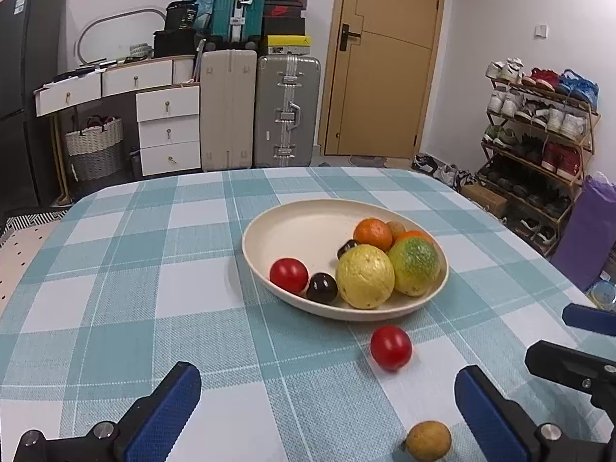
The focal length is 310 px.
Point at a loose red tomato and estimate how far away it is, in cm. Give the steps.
Position in the image: (390, 347)
Edge pixels: (374, 331), (406, 363)
Span in pixels = √((406 − 374)² + (363 − 331)²) = 45 px
Actual span ≈ 3.1 cm
Depth = focal length × actual span / span in pixels = 310 × 3.1 / 45 = 21.4 cm
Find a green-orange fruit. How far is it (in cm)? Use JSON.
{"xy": [414, 264], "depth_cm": 24.0}
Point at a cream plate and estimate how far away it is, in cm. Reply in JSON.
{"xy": [286, 224], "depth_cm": 33.5}
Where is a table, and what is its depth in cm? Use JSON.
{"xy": [112, 274], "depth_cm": 25.0}
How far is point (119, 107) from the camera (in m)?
1.25
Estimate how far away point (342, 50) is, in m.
1.74
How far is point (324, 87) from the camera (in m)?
1.89
